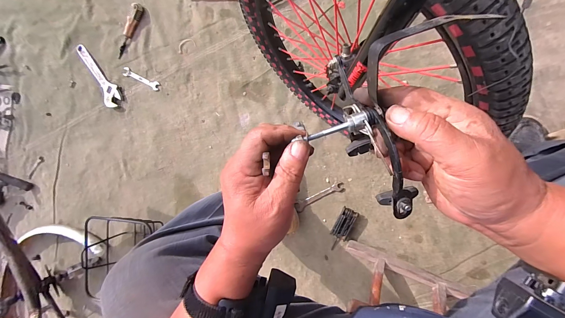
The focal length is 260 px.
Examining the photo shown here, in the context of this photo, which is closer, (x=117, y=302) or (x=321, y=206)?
(x=117, y=302)

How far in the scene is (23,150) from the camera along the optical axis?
0.92m

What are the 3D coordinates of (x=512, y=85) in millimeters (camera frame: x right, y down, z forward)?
(232, -75, 261)

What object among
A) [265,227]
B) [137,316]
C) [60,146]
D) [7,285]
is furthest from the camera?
[7,285]

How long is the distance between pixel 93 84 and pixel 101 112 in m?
0.10

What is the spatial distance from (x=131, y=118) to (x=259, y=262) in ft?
2.66

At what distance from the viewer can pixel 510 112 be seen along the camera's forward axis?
287 millimetres

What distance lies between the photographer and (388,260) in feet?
2.18

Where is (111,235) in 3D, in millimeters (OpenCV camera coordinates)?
(-561, 249, 845)

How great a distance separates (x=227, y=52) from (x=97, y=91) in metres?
0.48

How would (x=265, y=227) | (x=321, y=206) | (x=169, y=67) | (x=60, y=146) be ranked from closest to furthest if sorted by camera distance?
(x=265, y=227), (x=321, y=206), (x=169, y=67), (x=60, y=146)

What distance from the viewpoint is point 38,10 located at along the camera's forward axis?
88.2cm

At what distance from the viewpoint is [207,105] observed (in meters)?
0.80

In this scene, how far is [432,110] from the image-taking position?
200 mm

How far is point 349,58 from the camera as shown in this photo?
249mm

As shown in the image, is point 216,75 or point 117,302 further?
point 216,75

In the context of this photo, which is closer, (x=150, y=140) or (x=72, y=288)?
(x=150, y=140)

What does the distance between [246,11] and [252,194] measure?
420 millimetres

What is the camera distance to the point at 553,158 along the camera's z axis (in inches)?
15.07

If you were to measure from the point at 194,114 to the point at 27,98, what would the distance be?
643 mm

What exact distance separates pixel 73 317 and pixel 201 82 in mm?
989

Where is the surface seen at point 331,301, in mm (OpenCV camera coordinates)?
(138, 397, 722)

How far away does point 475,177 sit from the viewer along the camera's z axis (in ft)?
0.54
